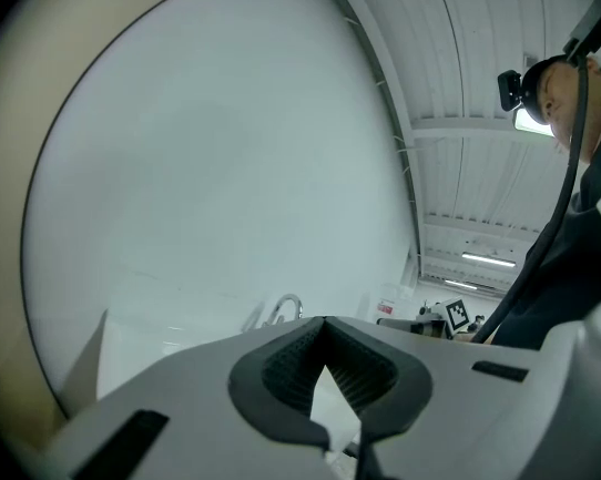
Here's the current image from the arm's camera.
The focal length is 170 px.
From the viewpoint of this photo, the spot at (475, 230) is 1983 mm away.
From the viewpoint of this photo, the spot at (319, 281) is 935 mm away.
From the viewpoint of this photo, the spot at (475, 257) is 2431 mm away.
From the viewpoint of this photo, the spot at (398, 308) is 1161 mm away.
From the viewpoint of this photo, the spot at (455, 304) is 236 mm away.
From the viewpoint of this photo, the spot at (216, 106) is 413 mm away.
